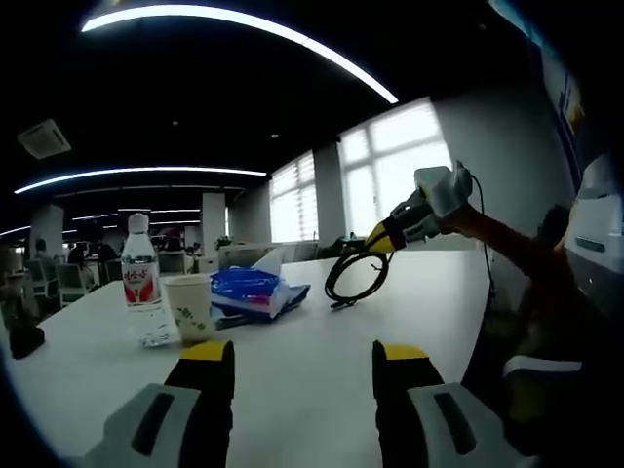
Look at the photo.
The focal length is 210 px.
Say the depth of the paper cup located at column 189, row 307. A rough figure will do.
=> 23 centimeters from the camera.
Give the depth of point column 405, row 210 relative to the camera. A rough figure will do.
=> It's 32 centimeters away.
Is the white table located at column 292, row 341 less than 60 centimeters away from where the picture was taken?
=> yes
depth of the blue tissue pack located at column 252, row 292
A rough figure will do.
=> I'd estimate 33 centimeters.
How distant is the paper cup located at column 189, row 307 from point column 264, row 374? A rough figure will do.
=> roughly 14 centimeters
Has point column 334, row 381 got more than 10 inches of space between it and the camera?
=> no
